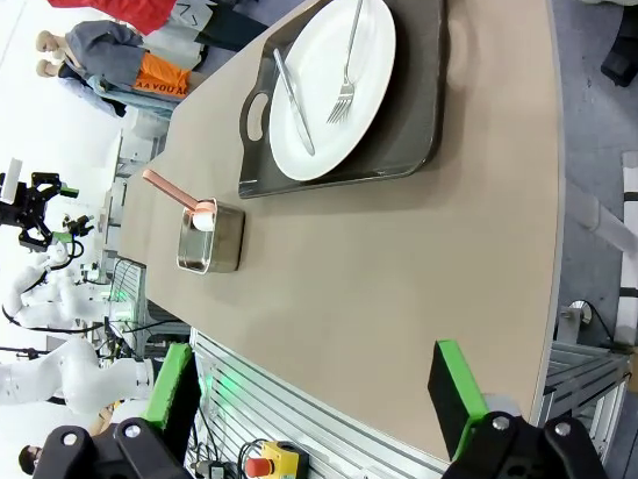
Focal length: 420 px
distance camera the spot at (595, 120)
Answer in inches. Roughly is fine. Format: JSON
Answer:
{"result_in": 39}
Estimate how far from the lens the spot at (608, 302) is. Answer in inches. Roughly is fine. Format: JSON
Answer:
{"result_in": 36}
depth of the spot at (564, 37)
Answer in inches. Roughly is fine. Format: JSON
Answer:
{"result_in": 43}
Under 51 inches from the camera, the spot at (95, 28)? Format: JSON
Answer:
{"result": false}
